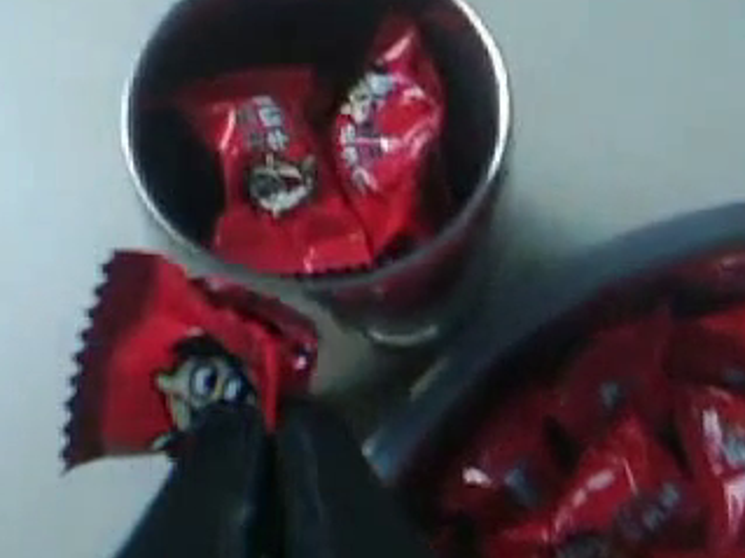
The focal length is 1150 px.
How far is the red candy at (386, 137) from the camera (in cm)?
21.9
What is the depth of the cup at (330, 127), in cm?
20.1
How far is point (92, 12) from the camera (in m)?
0.298
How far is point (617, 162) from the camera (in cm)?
26.9
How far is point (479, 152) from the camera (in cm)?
20.3
